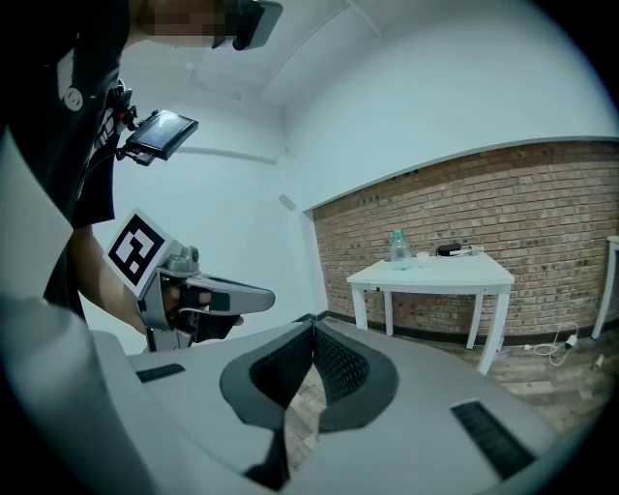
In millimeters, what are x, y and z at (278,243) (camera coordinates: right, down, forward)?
(-388, -98, 1678)

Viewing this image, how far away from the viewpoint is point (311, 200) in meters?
1.495

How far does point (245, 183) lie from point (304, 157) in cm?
71.2

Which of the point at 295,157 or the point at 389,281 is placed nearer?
the point at 389,281

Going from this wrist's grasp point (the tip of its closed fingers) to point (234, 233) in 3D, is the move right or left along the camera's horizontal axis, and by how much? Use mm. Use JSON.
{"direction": "left", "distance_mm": 765}

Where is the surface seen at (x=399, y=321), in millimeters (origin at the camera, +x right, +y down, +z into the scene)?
(814, 643, 1145)

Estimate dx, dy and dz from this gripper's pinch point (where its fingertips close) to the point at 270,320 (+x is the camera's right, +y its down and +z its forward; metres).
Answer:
(-0.459, 0.734, 1.433)

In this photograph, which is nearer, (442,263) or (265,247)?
(442,263)

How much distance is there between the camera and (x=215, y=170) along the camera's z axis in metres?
1.232

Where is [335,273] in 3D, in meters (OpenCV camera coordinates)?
(0.273, 0.247, 1.639)

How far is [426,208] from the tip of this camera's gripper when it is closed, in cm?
119.2

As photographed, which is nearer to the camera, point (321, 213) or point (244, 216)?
point (244, 216)

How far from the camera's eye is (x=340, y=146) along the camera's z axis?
1.108m

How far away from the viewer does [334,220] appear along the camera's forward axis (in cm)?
151.8

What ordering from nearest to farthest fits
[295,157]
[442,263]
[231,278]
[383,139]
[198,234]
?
[442,263] < [383,139] < [198,234] < [231,278] < [295,157]

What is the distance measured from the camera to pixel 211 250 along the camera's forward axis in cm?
121.0

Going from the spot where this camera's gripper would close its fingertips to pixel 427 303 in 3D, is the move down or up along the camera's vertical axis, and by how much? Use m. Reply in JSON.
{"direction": "down", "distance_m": 0.359}

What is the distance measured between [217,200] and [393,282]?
1590mm

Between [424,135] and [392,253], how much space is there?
0.817 m

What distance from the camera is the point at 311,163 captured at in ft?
4.544

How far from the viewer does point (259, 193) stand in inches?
61.09

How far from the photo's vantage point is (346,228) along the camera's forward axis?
142.1cm

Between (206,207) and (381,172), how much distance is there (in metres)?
1.549

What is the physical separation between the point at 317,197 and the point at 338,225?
363mm

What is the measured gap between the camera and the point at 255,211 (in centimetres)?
151.9

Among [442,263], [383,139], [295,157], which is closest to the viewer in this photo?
[442,263]

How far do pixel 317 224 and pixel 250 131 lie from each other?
148.6 centimetres
